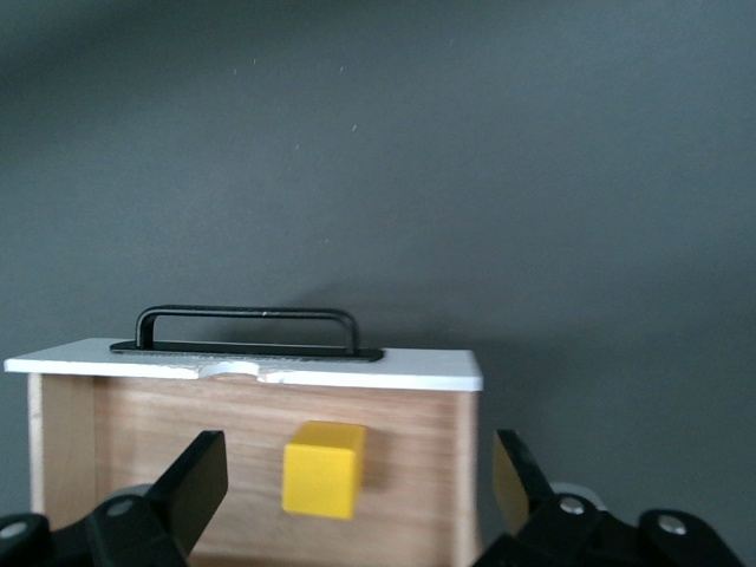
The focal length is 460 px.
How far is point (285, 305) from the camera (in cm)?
47.1
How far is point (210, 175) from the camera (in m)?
0.463
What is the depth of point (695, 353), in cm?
43.8
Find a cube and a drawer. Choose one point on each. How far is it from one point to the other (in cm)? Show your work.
Cube: at (321, 469), depth: about 31.0 cm
Drawer: at (249, 370), depth: about 30.9 cm
Gap in the image plane: about 8.3 cm
Depth gap = 31.0 - 30.9 = 0.1 cm
Distance = sqrt(gap in the image plane^2 + depth gap^2) = sqrt(8.3^2 + 0.1^2) = 8.3 cm
